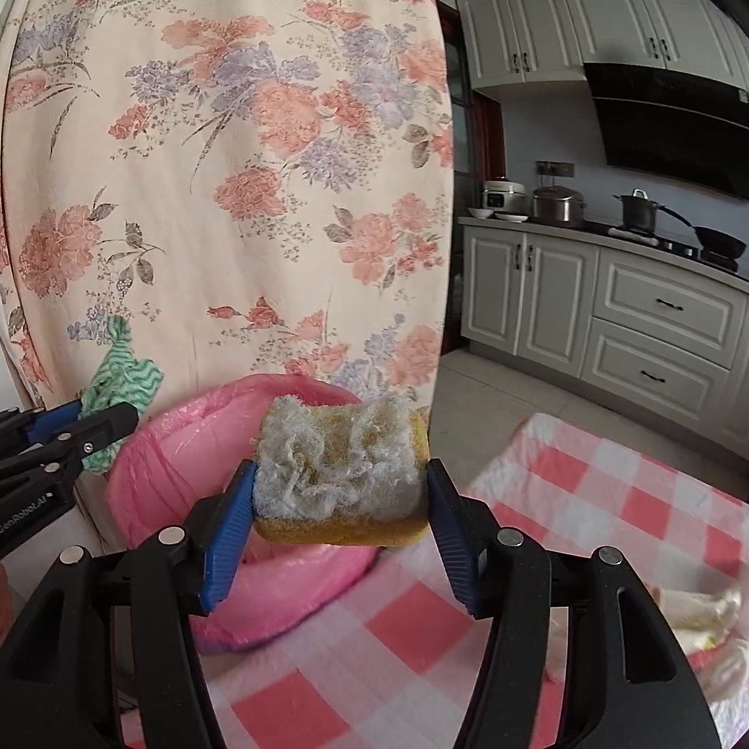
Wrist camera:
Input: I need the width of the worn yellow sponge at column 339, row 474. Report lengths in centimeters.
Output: ~5.5 cm.
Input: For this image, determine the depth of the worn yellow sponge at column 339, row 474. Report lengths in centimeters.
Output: ~11.1 cm.
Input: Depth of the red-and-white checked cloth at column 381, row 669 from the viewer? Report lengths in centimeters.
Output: ~17.4 cm.
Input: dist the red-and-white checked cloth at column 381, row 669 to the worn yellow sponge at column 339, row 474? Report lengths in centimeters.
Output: ~17.2 cm.
